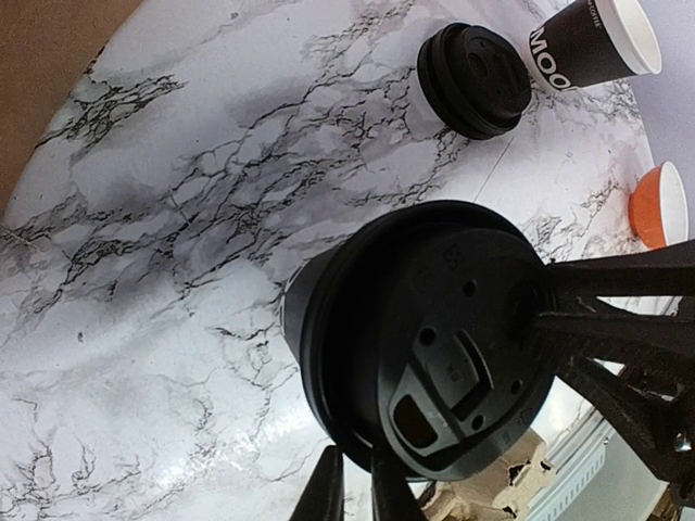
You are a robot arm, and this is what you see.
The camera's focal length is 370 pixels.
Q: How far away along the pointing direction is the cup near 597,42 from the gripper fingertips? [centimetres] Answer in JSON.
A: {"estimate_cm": 19.1}
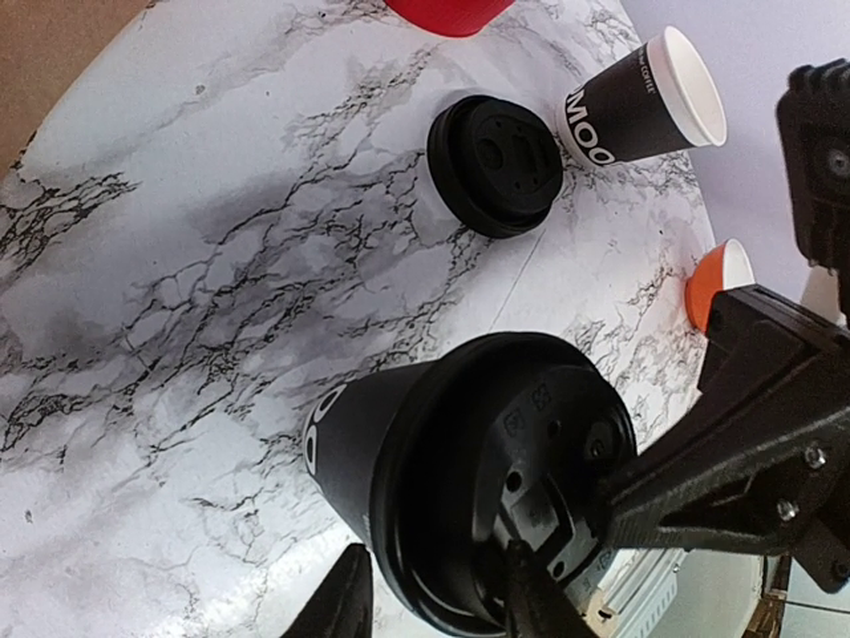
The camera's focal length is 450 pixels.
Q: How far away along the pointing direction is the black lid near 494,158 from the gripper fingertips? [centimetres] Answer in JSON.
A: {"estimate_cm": 18.3}
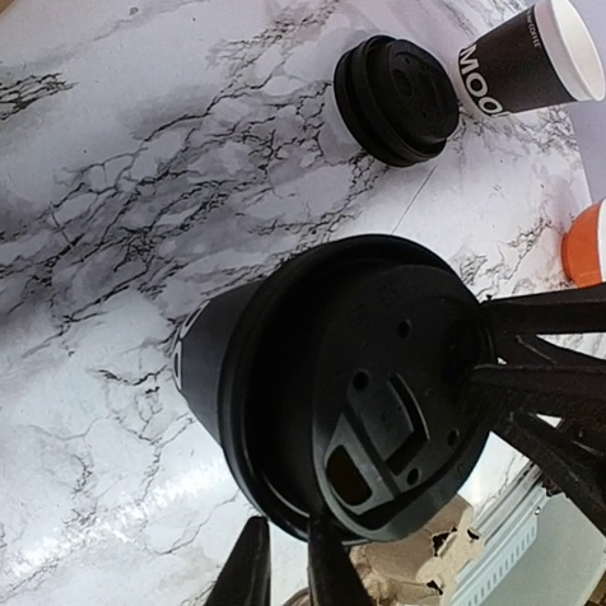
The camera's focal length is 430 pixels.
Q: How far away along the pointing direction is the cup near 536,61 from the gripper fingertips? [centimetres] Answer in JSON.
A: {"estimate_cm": 21.7}
